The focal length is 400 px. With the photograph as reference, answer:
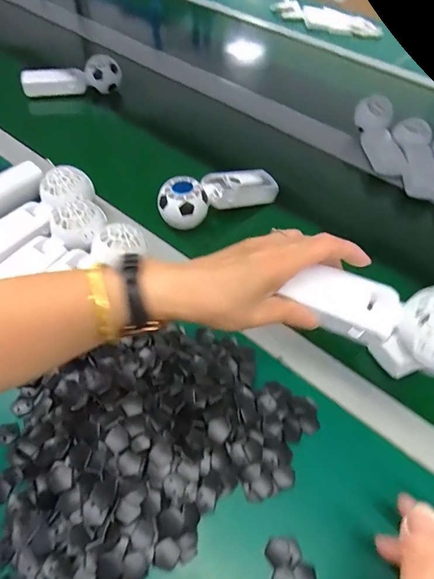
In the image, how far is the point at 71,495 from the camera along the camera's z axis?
29.6cm

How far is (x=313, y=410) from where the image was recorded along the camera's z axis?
0.369 m

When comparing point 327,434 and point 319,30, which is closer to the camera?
point 327,434

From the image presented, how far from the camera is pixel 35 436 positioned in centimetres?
33.6

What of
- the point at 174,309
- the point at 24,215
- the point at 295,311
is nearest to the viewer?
the point at 174,309

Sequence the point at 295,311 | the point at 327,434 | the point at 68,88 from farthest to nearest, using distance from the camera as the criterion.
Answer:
the point at 68,88, the point at 327,434, the point at 295,311

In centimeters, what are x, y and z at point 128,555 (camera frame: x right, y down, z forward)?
(-6.3, 18.8, 28.0)

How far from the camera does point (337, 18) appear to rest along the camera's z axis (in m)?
1.192

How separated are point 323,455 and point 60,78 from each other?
750mm

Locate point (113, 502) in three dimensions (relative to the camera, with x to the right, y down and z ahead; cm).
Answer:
(-7.7, 15.8, 29.4)

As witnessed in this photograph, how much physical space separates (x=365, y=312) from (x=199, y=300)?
0.140m

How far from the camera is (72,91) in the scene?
736mm

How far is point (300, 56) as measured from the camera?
1964 millimetres

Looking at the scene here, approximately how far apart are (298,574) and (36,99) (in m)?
0.812

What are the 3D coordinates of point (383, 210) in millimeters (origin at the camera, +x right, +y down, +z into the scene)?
(284, -135, 674)

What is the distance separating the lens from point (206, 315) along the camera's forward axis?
276 mm

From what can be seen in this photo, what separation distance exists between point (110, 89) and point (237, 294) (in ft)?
2.154

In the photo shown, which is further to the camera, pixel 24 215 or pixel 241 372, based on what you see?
pixel 24 215

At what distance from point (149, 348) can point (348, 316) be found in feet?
0.603

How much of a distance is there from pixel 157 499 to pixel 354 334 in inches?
7.76

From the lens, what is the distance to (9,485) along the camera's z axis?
1.041 ft

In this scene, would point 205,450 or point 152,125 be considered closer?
point 205,450

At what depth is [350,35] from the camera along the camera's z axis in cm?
113.4
